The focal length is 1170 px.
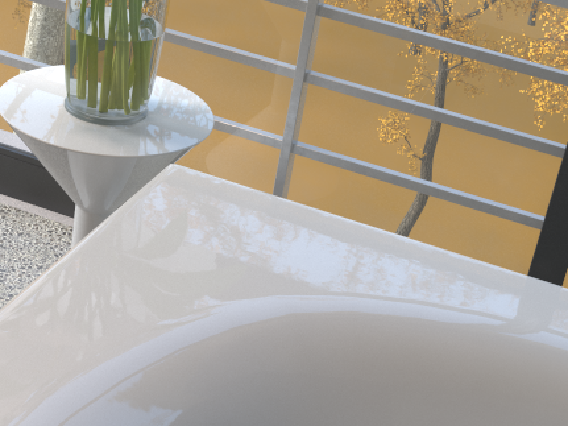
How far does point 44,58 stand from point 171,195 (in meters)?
14.7

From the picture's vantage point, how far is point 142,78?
5.28ft

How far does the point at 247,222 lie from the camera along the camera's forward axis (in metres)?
1.40

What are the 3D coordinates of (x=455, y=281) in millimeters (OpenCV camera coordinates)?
(199, 80, 1355)

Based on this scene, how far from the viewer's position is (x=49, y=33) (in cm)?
1499

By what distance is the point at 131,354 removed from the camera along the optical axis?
3.73 ft

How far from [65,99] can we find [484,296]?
2.23ft

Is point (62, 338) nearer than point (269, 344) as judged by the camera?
Yes

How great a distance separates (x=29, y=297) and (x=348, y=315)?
13.2 inches

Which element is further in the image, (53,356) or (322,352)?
(322,352)

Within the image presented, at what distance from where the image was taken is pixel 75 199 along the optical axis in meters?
1.70

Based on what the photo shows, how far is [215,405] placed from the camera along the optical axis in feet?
3.80

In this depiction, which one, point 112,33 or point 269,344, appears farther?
point 112,33

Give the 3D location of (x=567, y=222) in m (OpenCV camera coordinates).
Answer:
(0.48, 0.02, 1.96)

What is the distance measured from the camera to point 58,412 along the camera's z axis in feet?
3.44

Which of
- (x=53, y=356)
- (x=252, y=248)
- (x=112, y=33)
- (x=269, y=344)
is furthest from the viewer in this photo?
(x=112, y=33)

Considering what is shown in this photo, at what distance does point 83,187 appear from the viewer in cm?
165

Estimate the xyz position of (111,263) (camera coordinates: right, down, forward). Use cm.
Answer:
(-19, 5, 127)

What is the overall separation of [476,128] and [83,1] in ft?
12.1

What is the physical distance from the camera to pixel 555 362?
1.26 metres

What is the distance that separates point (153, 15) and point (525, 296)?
0.62 metres

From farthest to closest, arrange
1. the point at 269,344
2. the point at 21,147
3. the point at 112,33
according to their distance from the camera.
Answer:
the point at 21,147, the point at 112,33, the point at 269,344

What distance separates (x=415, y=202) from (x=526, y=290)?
6055 centimetres
